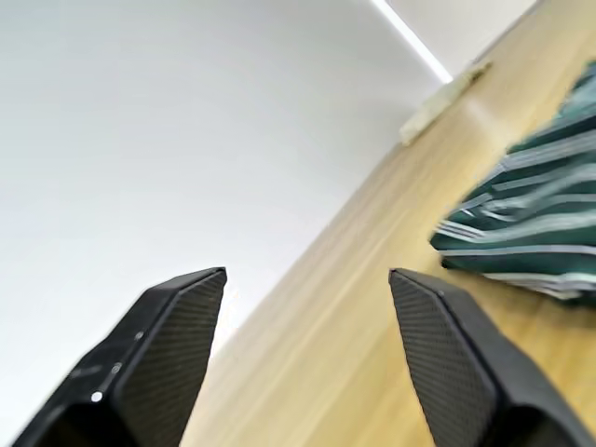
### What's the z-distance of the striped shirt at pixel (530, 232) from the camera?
~150 millimeters

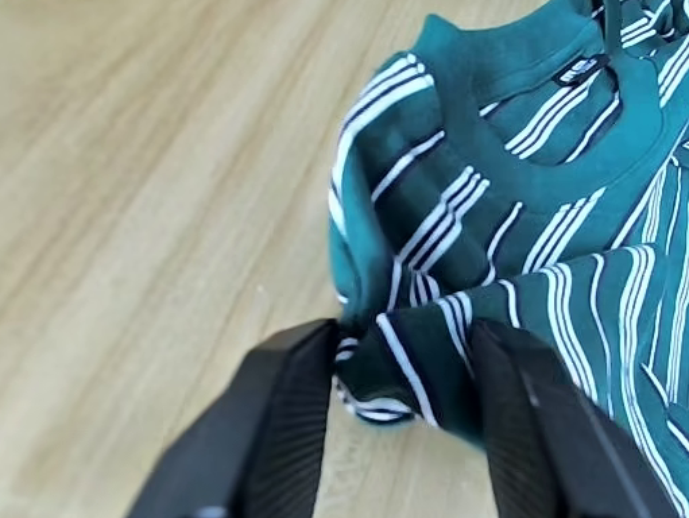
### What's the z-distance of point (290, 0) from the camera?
~155 millimeters

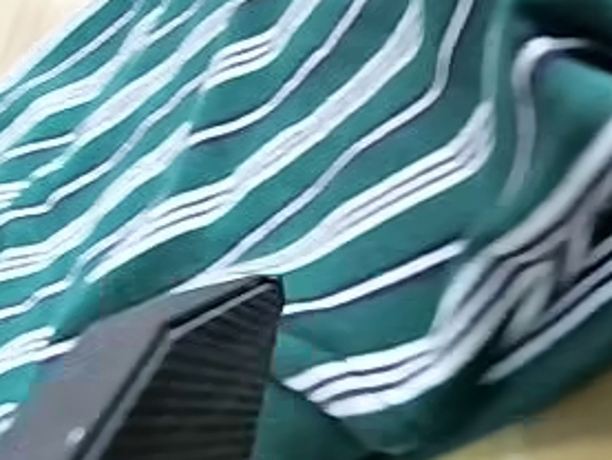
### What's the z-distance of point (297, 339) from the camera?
~135 millimeters

